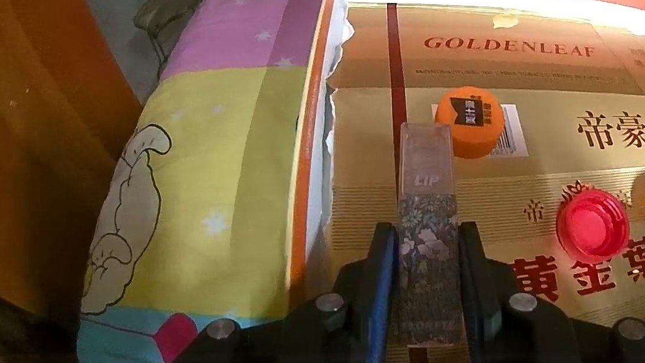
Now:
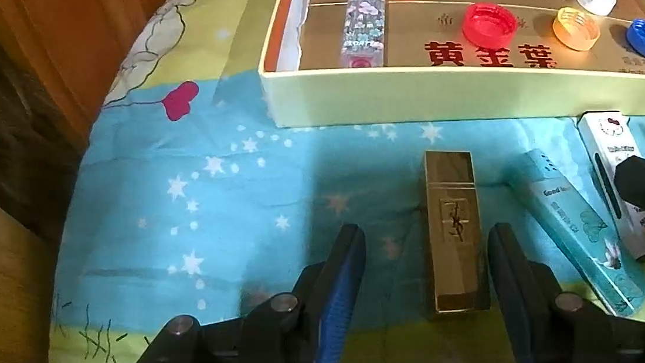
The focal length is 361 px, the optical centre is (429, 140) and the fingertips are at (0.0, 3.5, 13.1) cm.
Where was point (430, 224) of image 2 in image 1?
out of view
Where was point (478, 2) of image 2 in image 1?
[574, 176]
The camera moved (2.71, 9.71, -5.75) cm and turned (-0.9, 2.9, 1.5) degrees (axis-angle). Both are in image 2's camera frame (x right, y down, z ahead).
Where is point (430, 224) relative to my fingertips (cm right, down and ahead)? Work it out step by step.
Match in image 1: out of view, so can't triangulate
Depth ~ 11.7 cm
Right of the camera = (x - centre x) * depth / focal length = (430 - 429) * 11.7 / 361 = 0.0 cm
Down from the camera = (y - centre y) * depth / focal length = (224 - 140) * 11.7 / 361 = 2.7 cm
Offset = (right, down, depth) - fingertips = (0.0, 2.7, 11.7) - (0.0, 3.5, 13.1) = (0.0, -0.8, -1.4) cm
Would the fingertips close on that exact spot? maybe
